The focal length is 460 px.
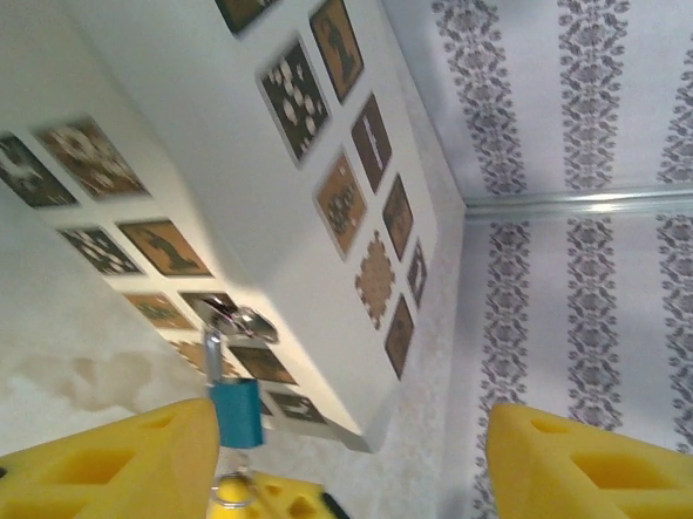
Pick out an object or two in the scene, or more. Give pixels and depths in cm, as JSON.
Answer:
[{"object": "padlock", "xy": [238, 411], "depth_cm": 17.3}]

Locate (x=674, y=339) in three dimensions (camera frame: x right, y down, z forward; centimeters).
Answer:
(48.6, 11.8, 67.4)

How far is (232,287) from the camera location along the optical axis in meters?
0.156

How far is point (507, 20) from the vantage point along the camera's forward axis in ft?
1.742

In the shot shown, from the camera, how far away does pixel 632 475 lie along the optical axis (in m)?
0.070

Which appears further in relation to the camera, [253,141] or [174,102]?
[253,141]

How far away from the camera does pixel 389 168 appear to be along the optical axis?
25.5 centimetres

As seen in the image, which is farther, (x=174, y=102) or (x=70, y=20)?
(x=174, y=102)

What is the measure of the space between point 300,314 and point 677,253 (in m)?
0.768

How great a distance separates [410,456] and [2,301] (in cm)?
48.8

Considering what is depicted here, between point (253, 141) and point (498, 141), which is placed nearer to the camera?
point (253, 141)

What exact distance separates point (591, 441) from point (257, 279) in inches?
4.15

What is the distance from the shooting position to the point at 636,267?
737 mm

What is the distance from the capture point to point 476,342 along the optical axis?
0.794m

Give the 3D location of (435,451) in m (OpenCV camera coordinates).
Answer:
(0.125, 0.269, 0.644)

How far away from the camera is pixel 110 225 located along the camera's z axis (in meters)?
0.156

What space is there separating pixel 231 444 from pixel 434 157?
1.833 ft

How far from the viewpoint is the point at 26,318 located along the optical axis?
16.6cm
